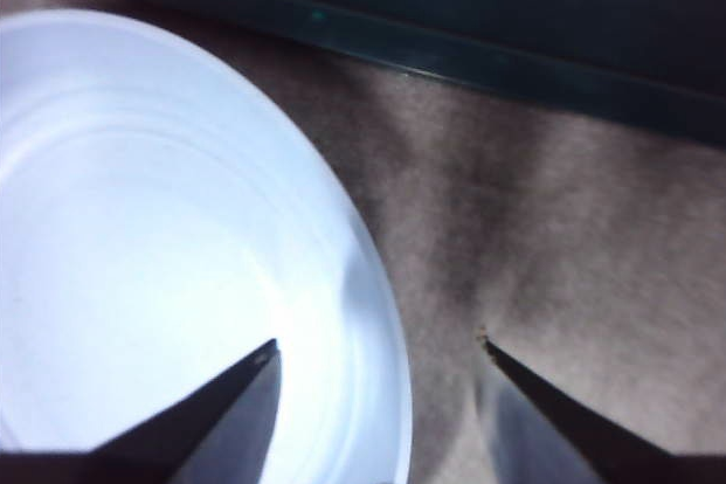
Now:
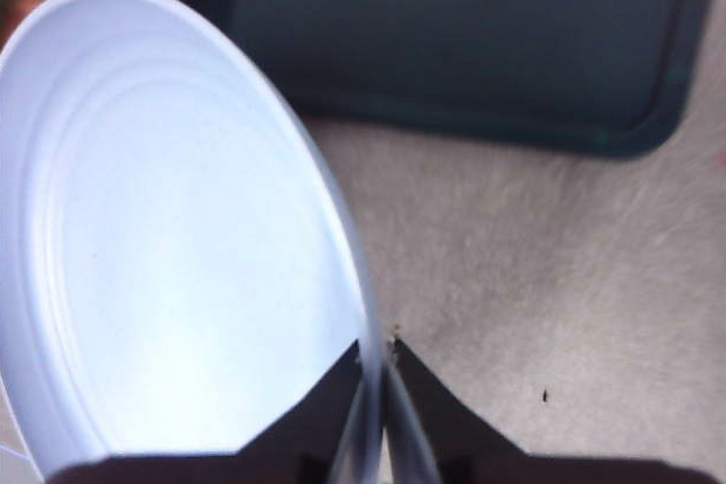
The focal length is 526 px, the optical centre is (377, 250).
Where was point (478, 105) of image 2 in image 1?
[531, 16]
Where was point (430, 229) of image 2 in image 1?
[418, 254]
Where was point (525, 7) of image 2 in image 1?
out of view
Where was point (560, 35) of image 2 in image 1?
out of view
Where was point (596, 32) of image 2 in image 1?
out of view
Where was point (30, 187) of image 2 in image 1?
out of view
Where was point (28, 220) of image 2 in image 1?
out of view
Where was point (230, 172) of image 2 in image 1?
out of view
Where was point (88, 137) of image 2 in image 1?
out of view
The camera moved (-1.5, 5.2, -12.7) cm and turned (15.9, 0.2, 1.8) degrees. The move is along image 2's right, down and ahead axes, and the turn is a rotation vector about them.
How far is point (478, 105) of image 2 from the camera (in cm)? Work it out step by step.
Match in image 1: (531, 16)
Lens distortion: small
With the camera's turn undone = (531, 16) rotated by (-15.9, -0.2, -1.8) degrees = (512, 171)
Shift in y = 171 - 105 = 66 px
Pixels from centre = 171 - 250 = -79 px
Depth = (focal length * move down - pixels from centre * move ahead) / shift = (526 * 5.2 - (-79) * (-12.7)) / 66 = (2735.2 - 1003.3) / 66 = 1731.9 / 66 = 26.2 cm
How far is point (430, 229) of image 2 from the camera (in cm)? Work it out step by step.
Match in image 1: (418, 254)
Lens distortion: small
With the camera's turn undone = (418, 254) rotated by (-15.9, -0.2, -1.8) degrees = (420, 403)
Shift in y = 403 - 229 = 174 px
Pixels from centre = 403 - 250 = 153 px
Depth = (focal length * move down - pixels from centre * move ahead) / shift = (526 * 5.2 - 153 * (-12.7)) / 174 = (2735.2 - (-1943.1)) / 174 = 4678.3 / 174 = 26.9 cm
